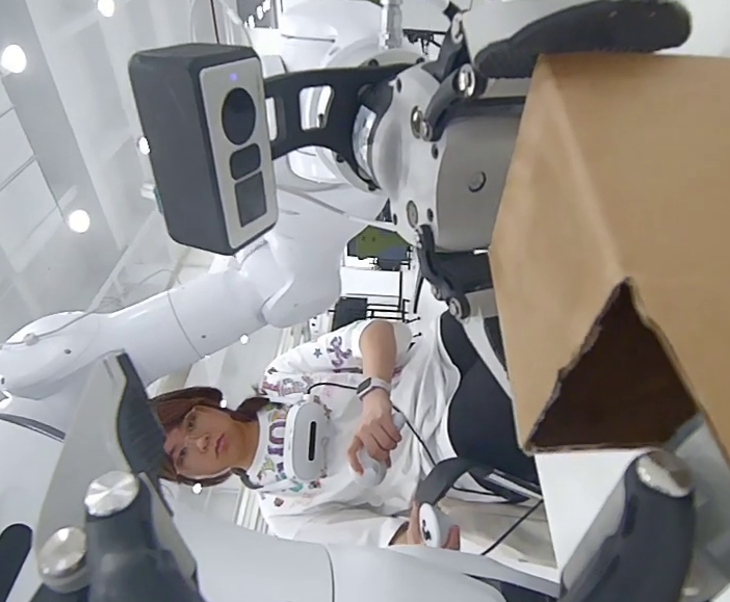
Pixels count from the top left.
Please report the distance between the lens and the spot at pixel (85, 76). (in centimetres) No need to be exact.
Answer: 546 centimeters
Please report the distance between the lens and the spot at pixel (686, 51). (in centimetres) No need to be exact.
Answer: 19 centimeters
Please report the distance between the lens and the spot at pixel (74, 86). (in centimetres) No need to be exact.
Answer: 533 centimeters
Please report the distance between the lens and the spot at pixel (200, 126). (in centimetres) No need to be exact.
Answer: 16 centimeters
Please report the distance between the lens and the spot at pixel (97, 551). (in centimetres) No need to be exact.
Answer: 7 centimeters
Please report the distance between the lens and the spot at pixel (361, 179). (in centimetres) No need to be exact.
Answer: 27 centimeters
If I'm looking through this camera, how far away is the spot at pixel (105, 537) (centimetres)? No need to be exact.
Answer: 7 centimeters
